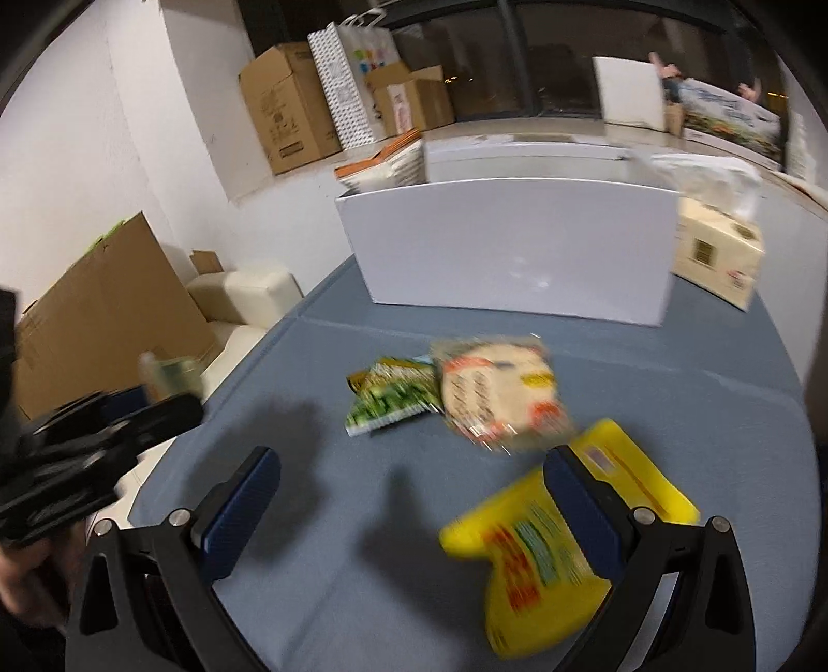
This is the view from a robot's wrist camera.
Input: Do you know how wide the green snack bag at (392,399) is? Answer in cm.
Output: 5.3 centimeters
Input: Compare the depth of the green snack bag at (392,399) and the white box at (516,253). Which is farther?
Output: The white box
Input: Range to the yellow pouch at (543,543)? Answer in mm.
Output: 114 millimeters
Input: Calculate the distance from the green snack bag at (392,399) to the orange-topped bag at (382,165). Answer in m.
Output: 0.192 meters
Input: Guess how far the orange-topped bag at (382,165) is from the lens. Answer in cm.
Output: 23.2 centimeters
